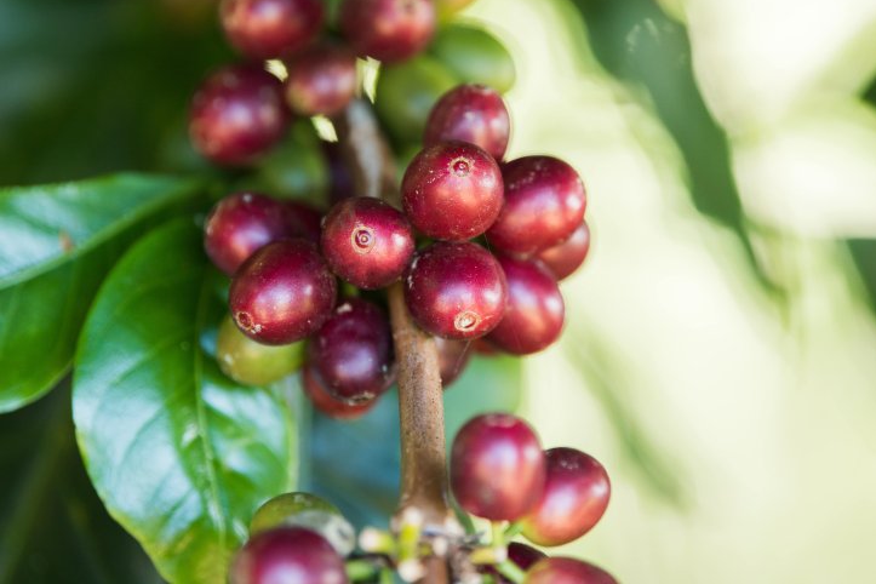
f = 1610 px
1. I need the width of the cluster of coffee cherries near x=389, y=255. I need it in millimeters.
52
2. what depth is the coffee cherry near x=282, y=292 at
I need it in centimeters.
22.9
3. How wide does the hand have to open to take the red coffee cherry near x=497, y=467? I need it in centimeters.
1.4
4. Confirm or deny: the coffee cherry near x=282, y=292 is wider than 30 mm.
no
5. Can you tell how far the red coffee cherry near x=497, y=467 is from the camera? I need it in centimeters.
20.6
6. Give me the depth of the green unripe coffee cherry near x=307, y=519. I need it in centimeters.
20.5
